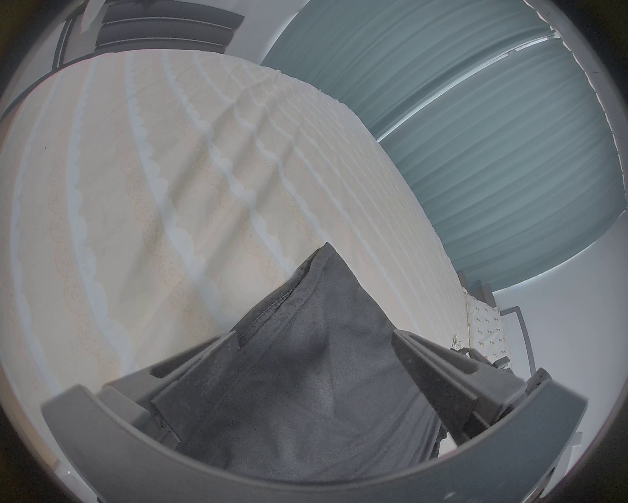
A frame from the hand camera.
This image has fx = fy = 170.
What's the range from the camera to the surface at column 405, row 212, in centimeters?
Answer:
The surface at column 405, row 212 lies at roughly 57.5 centimeters from the camera.
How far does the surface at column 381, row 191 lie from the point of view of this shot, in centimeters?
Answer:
Relative to the camera, the surface at column 381, row 191 sits at a depth of 47.5 centimeters.
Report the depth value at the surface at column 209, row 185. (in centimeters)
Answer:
The surface at column 209, row 185 lies at roughly 14.3 centimeters from the camera.
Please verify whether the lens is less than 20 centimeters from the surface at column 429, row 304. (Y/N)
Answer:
N.
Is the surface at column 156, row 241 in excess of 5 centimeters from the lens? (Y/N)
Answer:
Y.
